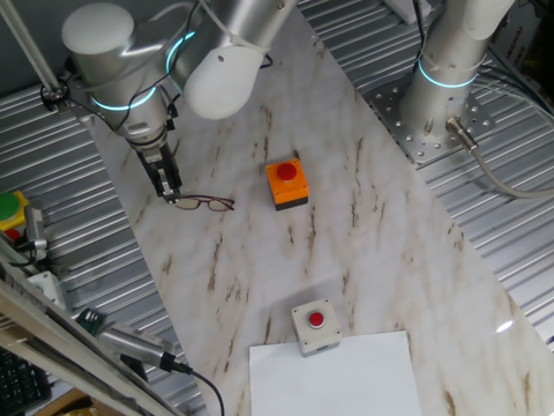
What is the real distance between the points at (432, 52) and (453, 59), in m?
0.04
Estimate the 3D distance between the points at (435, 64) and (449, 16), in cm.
11.1
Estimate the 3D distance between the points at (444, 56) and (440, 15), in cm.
7.6
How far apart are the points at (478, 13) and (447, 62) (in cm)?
14.0
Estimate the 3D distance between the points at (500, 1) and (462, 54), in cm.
12.5
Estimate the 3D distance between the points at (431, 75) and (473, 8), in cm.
20.2
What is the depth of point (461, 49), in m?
0.99
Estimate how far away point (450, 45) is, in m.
1.00
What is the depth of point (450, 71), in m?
1.05
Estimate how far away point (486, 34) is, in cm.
97.6
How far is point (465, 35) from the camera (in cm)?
96.3
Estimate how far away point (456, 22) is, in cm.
95.1
